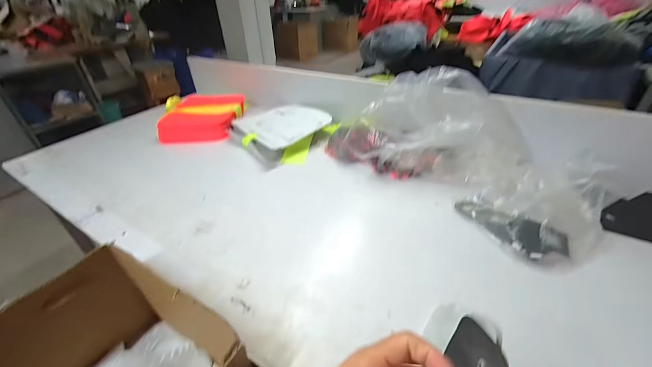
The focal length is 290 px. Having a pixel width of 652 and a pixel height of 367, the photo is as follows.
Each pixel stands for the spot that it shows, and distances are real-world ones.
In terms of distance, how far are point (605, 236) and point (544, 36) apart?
1.709 m

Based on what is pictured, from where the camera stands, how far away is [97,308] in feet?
2.060

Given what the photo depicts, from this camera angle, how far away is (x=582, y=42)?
1744 millimetres

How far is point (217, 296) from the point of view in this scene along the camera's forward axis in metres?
0.582

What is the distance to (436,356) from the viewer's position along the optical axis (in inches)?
8.74

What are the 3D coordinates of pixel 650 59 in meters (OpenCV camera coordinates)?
(1.890, -0.722, 1.690)

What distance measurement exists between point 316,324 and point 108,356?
504 millimetres

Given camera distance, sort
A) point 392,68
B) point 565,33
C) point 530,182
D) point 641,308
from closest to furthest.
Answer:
point 641,308 → point 530,182 → point 565,33 → point 392,68

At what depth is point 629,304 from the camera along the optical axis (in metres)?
0.535

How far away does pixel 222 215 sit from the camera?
31.50 inches

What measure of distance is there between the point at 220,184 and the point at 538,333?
853 millimetres

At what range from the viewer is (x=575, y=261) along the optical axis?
24.43 inches

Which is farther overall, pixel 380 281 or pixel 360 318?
pixel 380 281

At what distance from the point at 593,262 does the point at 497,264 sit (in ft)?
0.665

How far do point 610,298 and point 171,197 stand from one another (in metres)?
1.056

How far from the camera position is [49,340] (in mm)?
565

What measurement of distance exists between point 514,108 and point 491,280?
534mm

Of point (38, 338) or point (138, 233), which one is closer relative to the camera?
point (38, 338)

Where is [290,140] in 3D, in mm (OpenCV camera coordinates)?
(-131, -158, 1054)

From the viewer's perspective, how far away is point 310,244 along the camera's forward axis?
27.70 inches

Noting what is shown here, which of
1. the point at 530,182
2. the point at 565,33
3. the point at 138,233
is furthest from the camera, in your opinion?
the point at 565,33

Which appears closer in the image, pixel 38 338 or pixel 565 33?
pixel 38 338

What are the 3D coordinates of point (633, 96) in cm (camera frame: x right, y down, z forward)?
(188.4, -53.5, 177.9)
